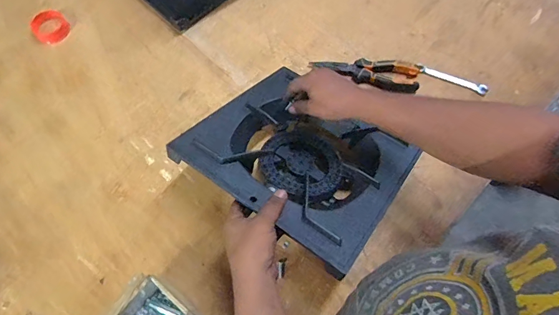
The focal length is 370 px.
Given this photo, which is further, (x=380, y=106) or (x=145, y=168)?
(x=145, y=168)

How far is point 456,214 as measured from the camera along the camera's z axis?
0.64 metres

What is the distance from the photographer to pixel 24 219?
24.23 inches

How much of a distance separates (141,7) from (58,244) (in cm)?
49.4

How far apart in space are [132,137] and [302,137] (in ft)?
1.01

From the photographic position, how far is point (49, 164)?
0.65 metres

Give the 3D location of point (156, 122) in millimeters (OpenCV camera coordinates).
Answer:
(-228, -65, 690)

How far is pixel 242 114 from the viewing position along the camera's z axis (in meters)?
0.59

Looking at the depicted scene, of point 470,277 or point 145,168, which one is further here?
point 145,168

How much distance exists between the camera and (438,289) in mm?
307

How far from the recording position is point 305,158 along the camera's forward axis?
23.86 inches

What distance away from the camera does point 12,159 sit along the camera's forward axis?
25.77 inches

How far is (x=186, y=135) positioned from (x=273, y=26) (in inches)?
14.52

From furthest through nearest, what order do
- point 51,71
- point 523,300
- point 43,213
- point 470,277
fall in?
point 51,71 → point 43,213 → point 470,277 → point 523,300

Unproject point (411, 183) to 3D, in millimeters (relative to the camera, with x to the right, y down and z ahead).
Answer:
(229, 45, 646)

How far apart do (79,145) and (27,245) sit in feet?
0.60

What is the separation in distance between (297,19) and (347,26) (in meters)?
0.11

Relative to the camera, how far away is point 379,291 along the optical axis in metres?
0.36

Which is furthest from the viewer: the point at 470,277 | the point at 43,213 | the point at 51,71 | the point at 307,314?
the point at 51,71

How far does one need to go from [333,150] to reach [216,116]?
0.655 feet

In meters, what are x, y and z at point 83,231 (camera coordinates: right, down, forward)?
(-0.321, 0.121, 0.610)

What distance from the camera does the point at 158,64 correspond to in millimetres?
735
